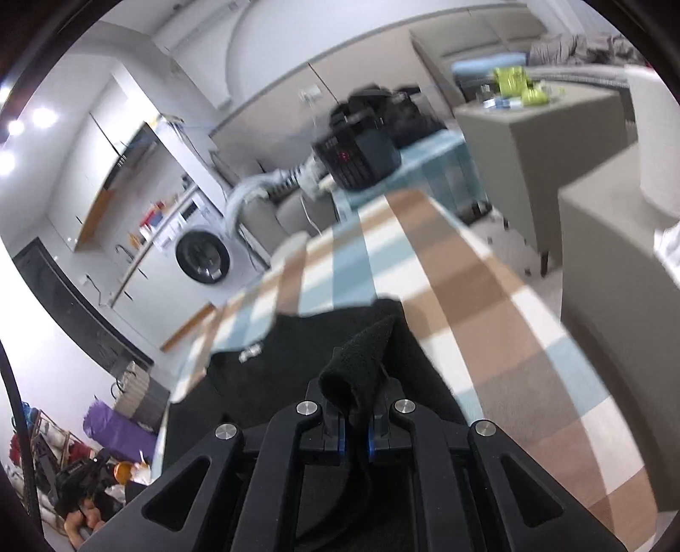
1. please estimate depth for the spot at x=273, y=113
210.7 centimetres.
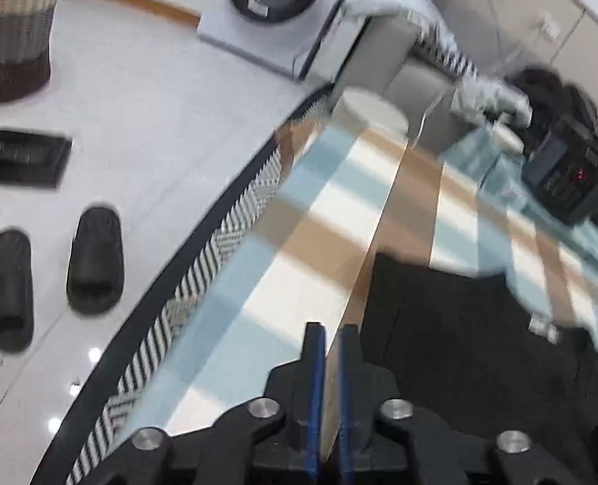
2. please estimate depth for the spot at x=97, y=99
125.6 centimetres.
